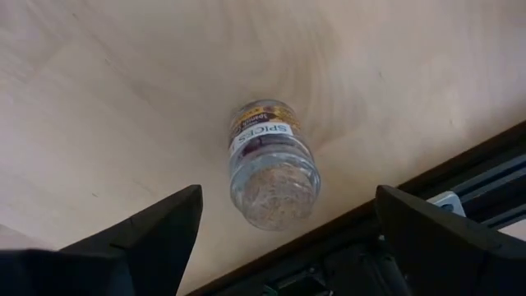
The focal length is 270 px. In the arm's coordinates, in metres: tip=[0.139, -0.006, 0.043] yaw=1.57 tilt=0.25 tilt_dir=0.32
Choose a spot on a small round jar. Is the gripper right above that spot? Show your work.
Small round jar: pixel (271, 161)
Spot straight below the gripper: (289, 193)
Error right in the picture ≈ -0.008 m
Error up in the picture ≈ 0.015 m
Picture right, in the arm's axes = (cos(yaw), sin(yaw)) = (cos(1.57), sin(1.57)) = (0.001, 1.000)
Picture up, in the arm's axes = (-sin(yaw), cos(yaw)) = (-1.000, 0.001)
Move = error right × picture right + error up × picture up = -0.008 × (0.001, 1.000) + 0.015 × (-1.000, 0.001) = (-0.015, -0.008) m
Goal = tip + move = (0.139, -0.006) + (-0.015, -0.008) = (0.124, -0.014) m
Distance to move = √((-0.015)² + (-0.008)²) = 0.017 m
Lined up (within 0.02 m)? 0.017 < 0.02, so yes
